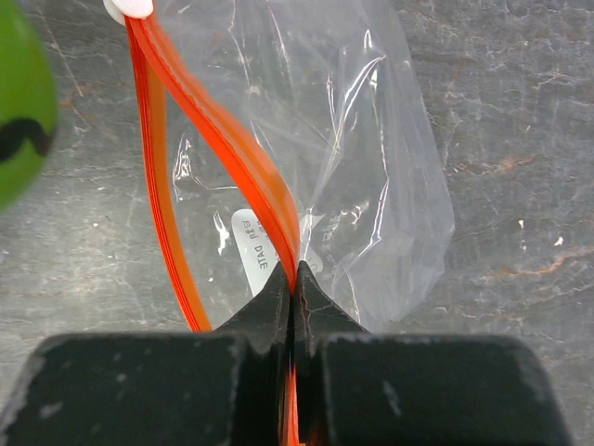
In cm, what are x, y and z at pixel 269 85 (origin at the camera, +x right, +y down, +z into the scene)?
(-2.1, -10.6, 27.5)

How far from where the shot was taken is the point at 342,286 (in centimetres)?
31.2

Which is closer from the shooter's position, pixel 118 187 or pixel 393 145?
pixel 118 187

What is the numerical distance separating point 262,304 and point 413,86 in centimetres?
26.2

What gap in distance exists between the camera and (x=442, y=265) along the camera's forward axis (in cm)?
32.3

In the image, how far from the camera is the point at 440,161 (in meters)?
0.309

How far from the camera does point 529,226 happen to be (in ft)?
1.096

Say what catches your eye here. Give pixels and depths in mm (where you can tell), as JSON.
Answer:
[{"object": "red-orange zipper strip", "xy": [243, 154]}, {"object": "bag", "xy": [380, 167], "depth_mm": 300}]

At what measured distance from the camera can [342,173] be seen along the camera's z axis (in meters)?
0.296

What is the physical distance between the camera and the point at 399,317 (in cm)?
32.2

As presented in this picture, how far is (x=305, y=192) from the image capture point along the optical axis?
29.2 centimetres

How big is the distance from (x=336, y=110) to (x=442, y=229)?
139 millimetres

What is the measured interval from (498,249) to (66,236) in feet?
1.186

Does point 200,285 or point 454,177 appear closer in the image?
point 200,285

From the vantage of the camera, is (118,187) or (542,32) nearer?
(118,187)

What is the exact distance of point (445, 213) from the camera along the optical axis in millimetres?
316

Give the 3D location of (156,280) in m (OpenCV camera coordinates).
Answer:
(-0.108, 0.043, 0.279)

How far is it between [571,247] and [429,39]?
0.786 feet
